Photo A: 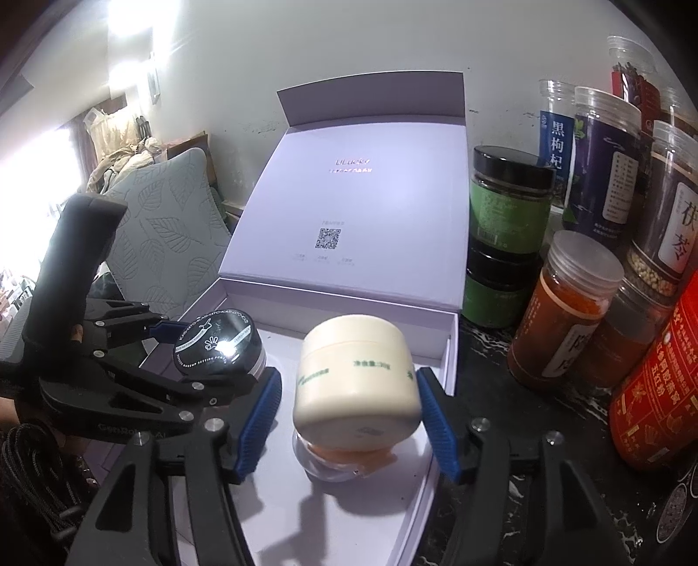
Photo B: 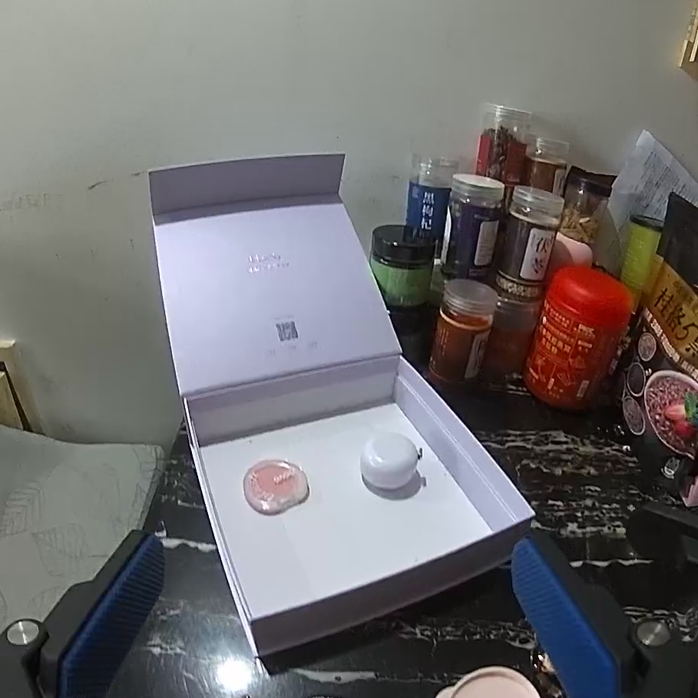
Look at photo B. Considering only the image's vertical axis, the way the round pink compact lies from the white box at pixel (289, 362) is down.
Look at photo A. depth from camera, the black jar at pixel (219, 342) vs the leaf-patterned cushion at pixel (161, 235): closer
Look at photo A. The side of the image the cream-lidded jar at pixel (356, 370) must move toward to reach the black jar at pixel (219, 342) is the left.
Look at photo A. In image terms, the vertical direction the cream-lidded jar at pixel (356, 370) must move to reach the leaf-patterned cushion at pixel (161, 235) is up.
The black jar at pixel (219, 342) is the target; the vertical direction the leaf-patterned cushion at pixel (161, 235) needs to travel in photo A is down.
